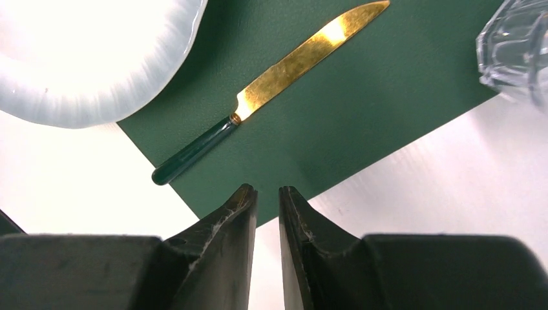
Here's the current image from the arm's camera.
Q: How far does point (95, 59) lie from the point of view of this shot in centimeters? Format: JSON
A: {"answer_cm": 18}
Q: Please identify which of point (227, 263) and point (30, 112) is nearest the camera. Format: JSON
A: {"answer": "point (227, 263)"}
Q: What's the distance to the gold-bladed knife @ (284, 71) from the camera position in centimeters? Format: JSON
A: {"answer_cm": 18}
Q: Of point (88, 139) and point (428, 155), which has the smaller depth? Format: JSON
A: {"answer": "point (428, 155)"}
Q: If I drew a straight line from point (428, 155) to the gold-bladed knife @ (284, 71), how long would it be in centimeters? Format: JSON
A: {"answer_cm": 11}
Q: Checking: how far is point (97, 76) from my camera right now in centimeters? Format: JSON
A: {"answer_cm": 18}
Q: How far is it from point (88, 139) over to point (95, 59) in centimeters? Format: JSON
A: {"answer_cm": 7}
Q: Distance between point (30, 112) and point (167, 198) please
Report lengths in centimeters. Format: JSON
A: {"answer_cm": 11}
